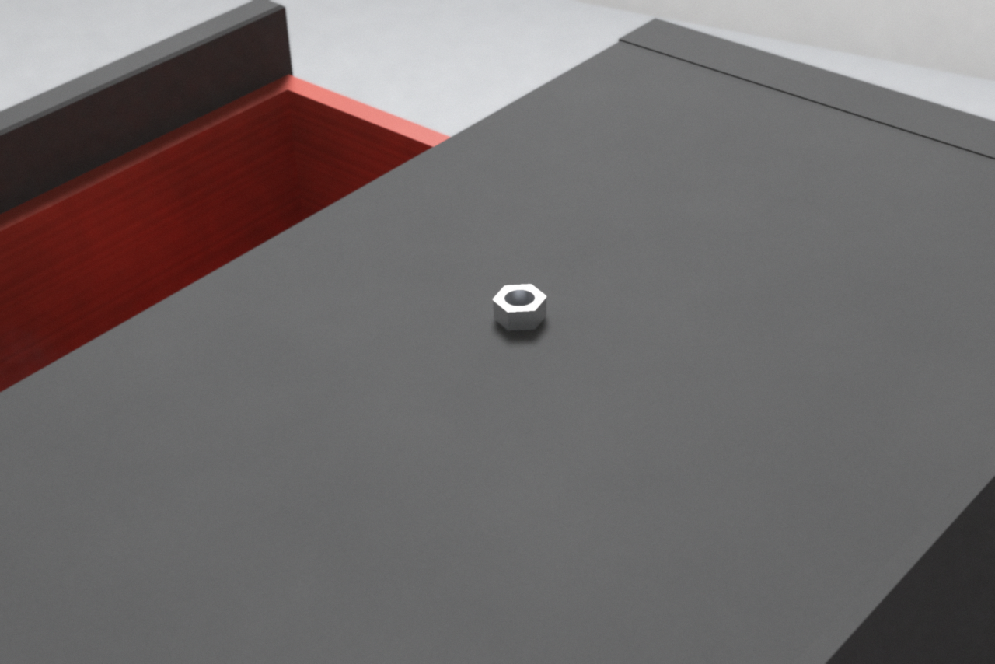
the surface at (309, 425) vs the surface at (617, 107), which is further away

the surface at (617, 107)

Which has the larger depth value, the surface at (940, 655) or the surface at (794, 37)?

the surface at (794, 37)

How much further away from here is the nut seen at (519, 307) than the surface at (408, 539) in centimeters?

4.9 cm

From the camera's point of view, is the surface at (218, 515) or the surface at (605, 63) farther away?

the surface at (605, 63)

Find the real distance, not the image one, between the surface at (218, 515) and the nut seen at (519, 307). (in centimeters)

7.9 cm

Give the 3D distance separating the surface at (940, 655) and the surface at (794, 37). (in centimeters)

324.1 cm

